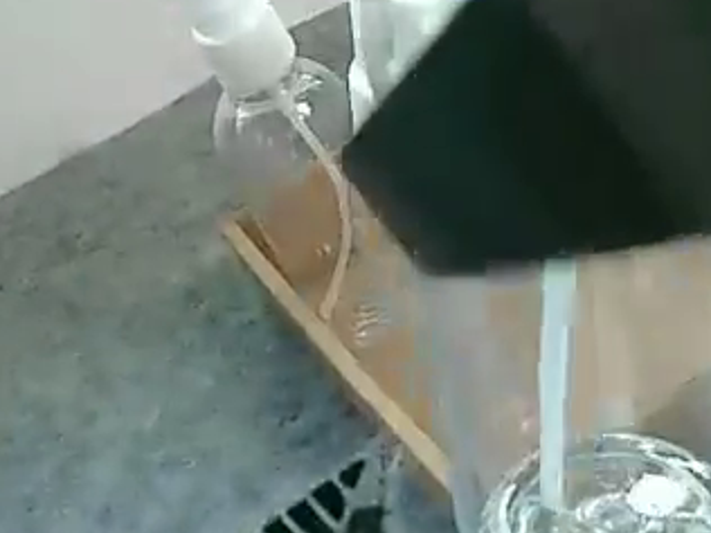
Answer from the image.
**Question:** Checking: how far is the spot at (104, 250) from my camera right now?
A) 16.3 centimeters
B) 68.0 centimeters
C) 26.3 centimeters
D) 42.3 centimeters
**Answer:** D)

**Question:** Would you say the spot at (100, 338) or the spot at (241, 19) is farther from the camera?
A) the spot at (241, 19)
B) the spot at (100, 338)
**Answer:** B)

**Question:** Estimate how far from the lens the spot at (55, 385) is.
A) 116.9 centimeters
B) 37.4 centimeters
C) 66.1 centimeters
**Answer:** B)

